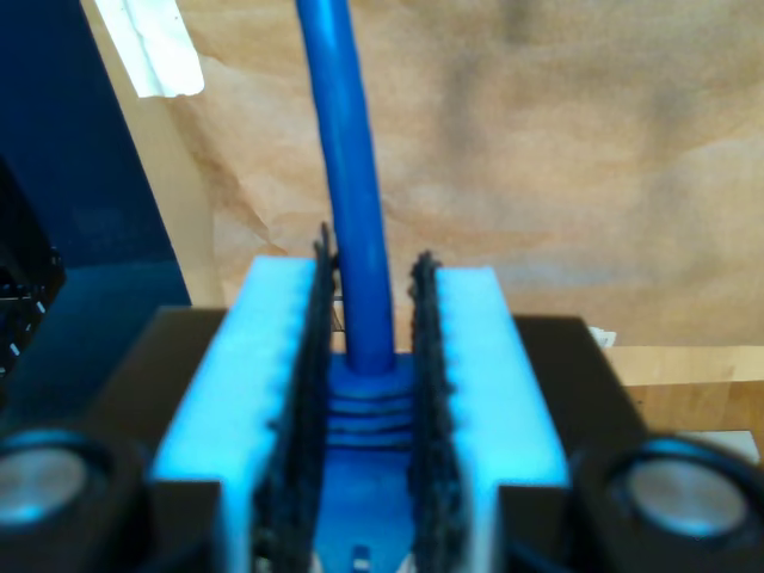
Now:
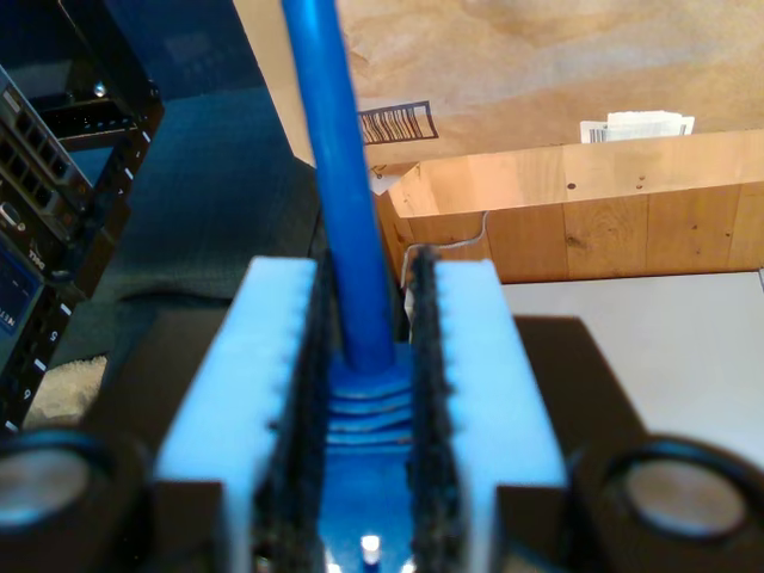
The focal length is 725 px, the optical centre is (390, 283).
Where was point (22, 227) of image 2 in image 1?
out of view
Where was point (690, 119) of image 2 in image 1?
[612, 334]
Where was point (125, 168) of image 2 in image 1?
[9, 347]
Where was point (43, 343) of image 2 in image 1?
out of view
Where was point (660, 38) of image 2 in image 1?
[582, 259]
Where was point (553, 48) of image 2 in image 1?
[476, 259]
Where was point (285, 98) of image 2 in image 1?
[197, 283]
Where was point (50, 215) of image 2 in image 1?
out of view
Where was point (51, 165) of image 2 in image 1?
out of view
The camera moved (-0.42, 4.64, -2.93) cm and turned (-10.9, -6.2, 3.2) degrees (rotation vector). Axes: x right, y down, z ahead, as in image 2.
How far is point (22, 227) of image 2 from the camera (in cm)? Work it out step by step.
In image 1: out of view, so can't triangulate
Depth by eye: about 44.7 cm
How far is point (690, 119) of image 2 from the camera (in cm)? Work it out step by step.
In image 1: (612, 334)
Lens distortion: small
With the camera's turn undone = (612, 334) rotated by (10.9, 6.2, -3.2) degrees = (702, 179)
Disparity in y = 179 - 119 = 60 px
Pixels from centre = 179 - 283 = -104 px
Depth = (focal length * move down - pixels from centre * move ahead) / disparity = (725 * 4.64 - (-104) * (-2.93)) / 60 = (3364 - 304.72) / 60 = 3059.28 / 60 = 51.0 cm
